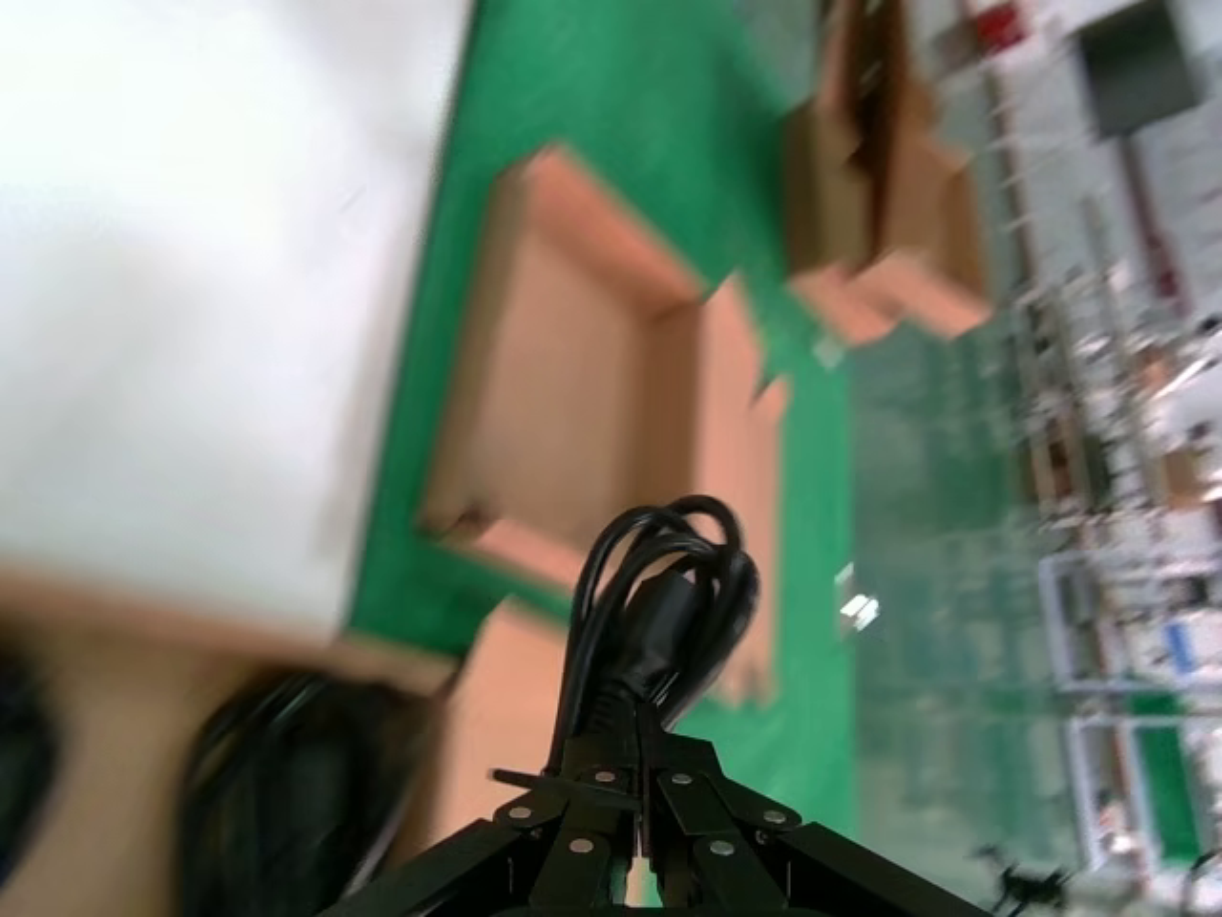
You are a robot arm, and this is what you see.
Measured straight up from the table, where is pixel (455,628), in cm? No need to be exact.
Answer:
Approximately 0 cm.
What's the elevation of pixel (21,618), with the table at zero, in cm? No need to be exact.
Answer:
Approximately 2 cm.
